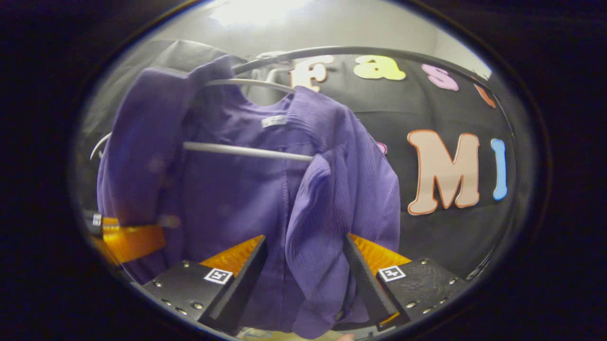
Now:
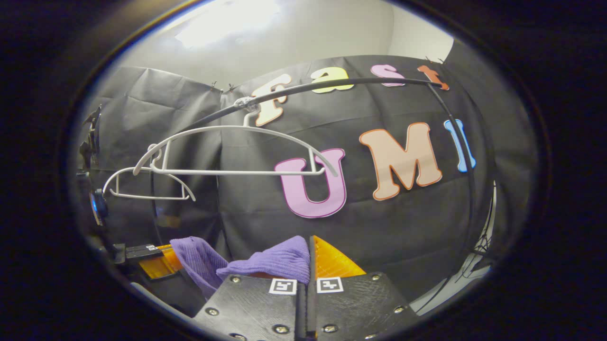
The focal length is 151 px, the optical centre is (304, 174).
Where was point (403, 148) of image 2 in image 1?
[452, 158]
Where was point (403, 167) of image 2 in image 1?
[447, 181]
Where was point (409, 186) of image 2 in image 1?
[447, 205]
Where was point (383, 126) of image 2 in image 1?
[434, 128]
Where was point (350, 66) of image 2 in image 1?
[400, 59]
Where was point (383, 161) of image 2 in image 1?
[429, 169]
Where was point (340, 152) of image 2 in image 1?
[382, 148]
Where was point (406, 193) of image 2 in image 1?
[441, 212]
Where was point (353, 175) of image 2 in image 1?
hidden
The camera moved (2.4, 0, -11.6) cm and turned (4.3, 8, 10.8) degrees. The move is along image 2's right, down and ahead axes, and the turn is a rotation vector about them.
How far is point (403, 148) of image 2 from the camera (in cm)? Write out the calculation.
In image 1: (452, 158)
Lens distortion: too large to triangulate
Depth by eye ≈ 50.6 cm
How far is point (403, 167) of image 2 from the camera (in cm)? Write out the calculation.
In image 1: (447, 181)
Lens distortion: too large to triangulate
Depth by eye ≈ 49.6 cm
